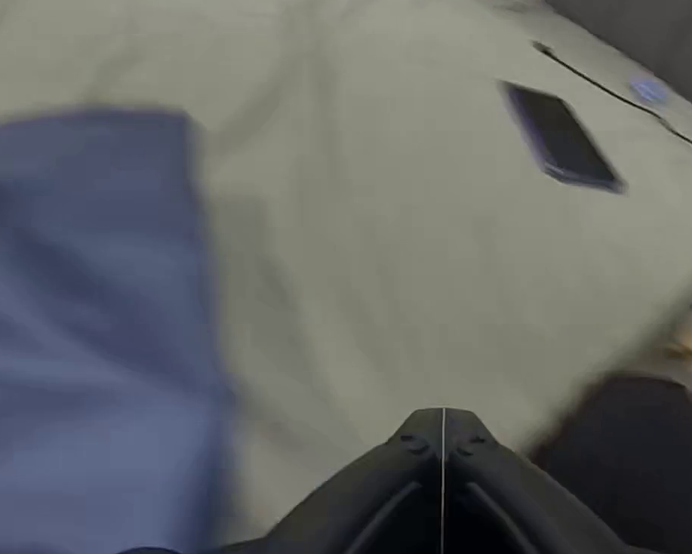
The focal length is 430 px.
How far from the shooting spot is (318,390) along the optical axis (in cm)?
15.8

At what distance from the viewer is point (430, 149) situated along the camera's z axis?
0.277m

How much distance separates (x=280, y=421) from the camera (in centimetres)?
14.7

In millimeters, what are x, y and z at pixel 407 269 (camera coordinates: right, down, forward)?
(29, -3, 203)

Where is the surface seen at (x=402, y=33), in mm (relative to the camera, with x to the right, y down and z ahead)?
(54, -278, 435)

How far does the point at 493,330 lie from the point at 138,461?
15.4cm

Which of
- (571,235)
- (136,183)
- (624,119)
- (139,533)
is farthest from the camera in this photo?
(624,119)

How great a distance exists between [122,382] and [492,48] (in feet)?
1.760

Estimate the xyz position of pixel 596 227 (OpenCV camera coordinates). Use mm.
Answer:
(170, -32, 257)

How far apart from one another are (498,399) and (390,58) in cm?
33.3

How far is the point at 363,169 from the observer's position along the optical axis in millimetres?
249

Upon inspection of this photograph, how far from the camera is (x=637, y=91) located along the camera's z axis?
522 mm

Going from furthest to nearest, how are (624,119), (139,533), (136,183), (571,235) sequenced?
1. (624,119)
2. (571,235)
3. (136,183)
4. (139,533)

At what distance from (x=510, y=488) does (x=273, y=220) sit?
16.4 centimetres

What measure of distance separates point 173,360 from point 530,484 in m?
0.124

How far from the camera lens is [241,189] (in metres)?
0.217

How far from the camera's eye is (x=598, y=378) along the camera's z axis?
0.177 m

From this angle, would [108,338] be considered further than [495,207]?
No

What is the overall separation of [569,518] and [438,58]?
43.8 cm

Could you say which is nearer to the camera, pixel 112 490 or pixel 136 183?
pixel 112 490

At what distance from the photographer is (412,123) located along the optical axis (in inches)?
11.71

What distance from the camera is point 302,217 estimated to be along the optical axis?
0.698 ft

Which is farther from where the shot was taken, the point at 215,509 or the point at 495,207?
the point at 495,207
